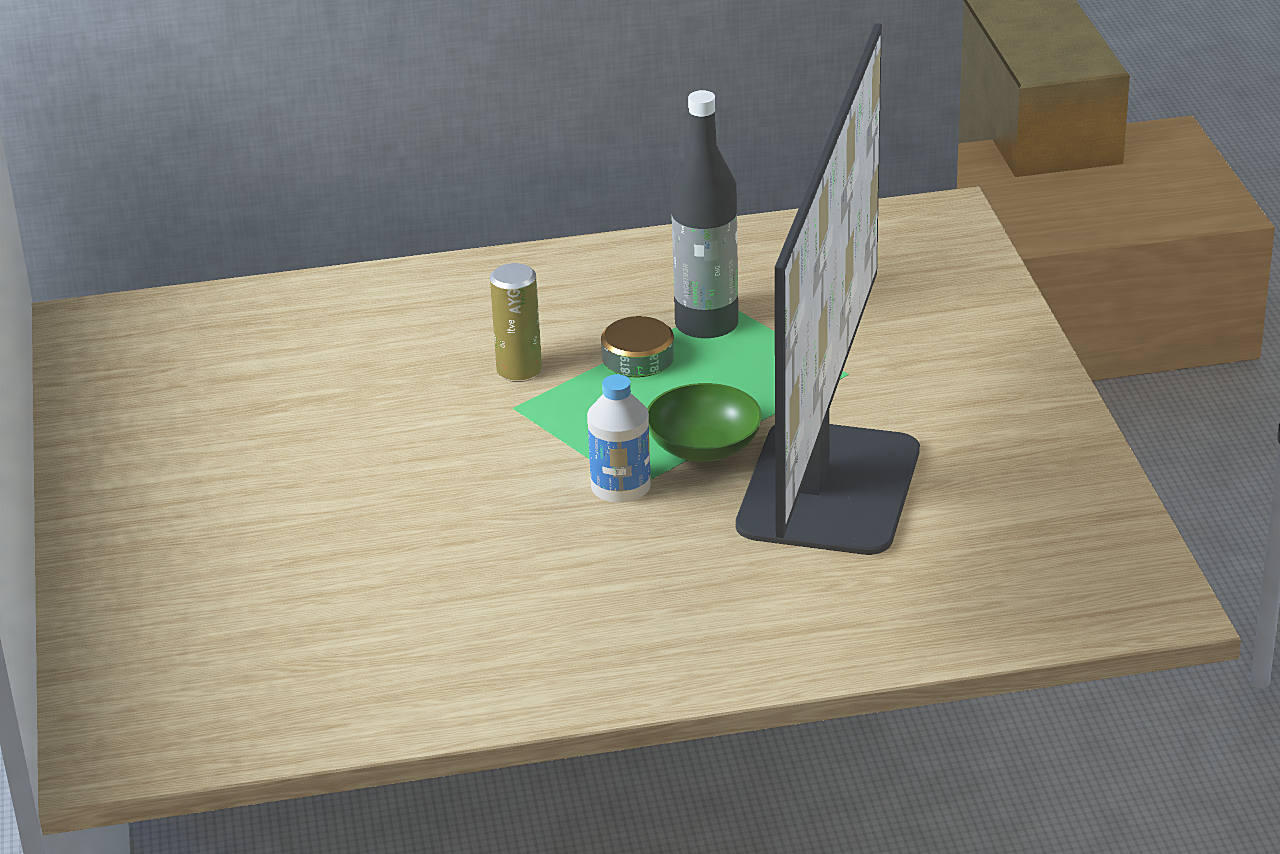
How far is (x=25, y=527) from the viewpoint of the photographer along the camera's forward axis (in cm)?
294.1

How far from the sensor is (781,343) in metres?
2.660

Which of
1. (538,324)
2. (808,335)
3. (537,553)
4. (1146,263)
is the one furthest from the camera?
(1146,263)

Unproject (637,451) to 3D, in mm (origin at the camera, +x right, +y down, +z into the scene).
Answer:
(-3, 26, 3023)

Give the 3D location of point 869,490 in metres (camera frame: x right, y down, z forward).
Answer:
(0.248, 0.069, 3.041)

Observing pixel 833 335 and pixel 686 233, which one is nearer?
pixel 833 335

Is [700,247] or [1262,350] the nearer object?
[700,247]

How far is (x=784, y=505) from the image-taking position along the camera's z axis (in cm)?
277.4

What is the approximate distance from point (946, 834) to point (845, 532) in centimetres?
102.3

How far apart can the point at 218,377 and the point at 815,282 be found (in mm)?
831

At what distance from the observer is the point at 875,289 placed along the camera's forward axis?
339.6cm

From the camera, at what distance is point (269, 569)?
2977mm

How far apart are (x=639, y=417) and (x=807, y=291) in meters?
0.327

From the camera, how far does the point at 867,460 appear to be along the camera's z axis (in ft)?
10.129

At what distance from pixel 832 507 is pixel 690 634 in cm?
25.2

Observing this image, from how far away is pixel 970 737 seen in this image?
404.0cm

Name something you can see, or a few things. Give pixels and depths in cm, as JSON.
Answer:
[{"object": "can", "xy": [637, 346], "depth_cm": 324.3}]

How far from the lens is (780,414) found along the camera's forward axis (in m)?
2.707
